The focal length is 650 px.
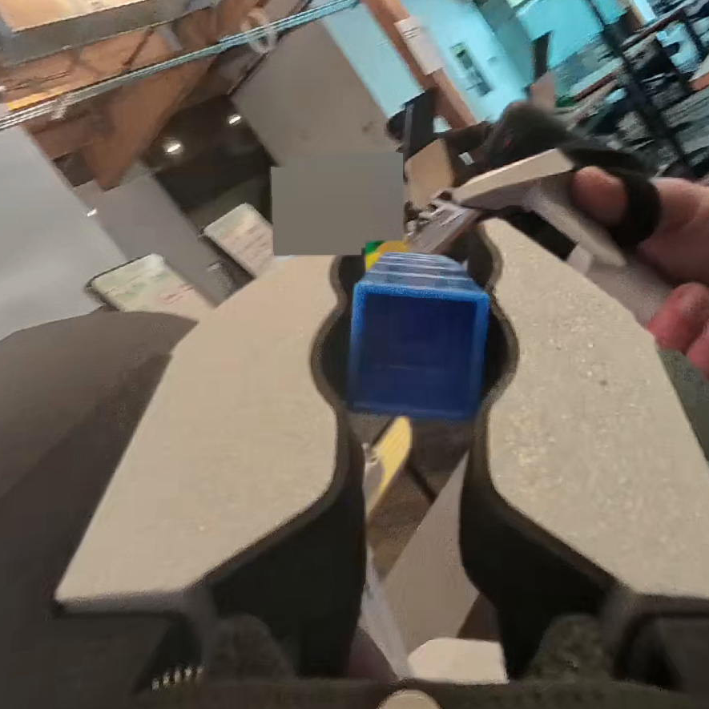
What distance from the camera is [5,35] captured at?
3.142 meters

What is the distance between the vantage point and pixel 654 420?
0.261 ft

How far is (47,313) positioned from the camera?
455.5cm

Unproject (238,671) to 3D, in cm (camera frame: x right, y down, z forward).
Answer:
(-0.9, 2.7, 6.1)

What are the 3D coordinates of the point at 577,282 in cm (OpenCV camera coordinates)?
(3.8, -1.3, 10.4)

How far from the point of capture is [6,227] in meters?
4.557

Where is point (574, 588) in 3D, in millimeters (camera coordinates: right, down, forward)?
(23, 23, 66)

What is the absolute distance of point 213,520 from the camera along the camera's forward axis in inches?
2.89

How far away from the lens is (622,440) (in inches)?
3.06

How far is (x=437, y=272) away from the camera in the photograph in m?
0.116

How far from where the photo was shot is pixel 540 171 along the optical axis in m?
0.248

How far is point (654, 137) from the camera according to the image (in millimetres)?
4450
